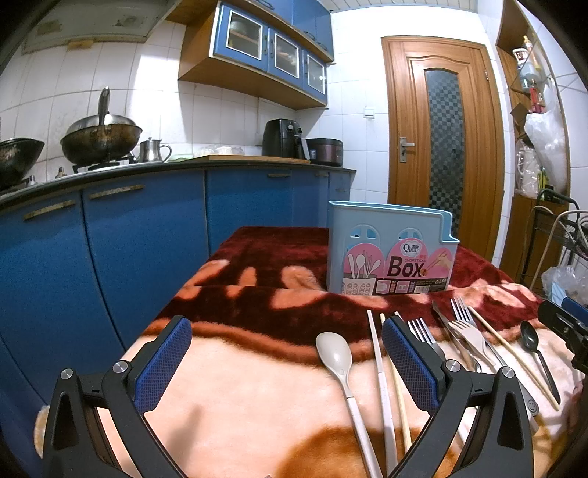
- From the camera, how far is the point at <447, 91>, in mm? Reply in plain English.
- In this image, the depth of the point at <447, 91> is roughly 960 millimetres.
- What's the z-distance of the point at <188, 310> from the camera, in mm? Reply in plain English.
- The point at <188, 310> is at a depth of 232 millimetres.
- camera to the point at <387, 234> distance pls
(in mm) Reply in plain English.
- Relative to the camera, the point at <387, 234> sits at a depth of 249 millimetres.
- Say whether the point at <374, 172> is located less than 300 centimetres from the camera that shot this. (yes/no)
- Yes
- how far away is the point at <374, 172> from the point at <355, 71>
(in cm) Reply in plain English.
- The distance separating the point at <355, 71> and the point at <374, 172> is roughly 84.3 centimetres.
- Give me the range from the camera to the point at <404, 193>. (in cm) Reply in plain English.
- The estimated depth of the point at <404, 193> from the camera is 138.8 centimetres.
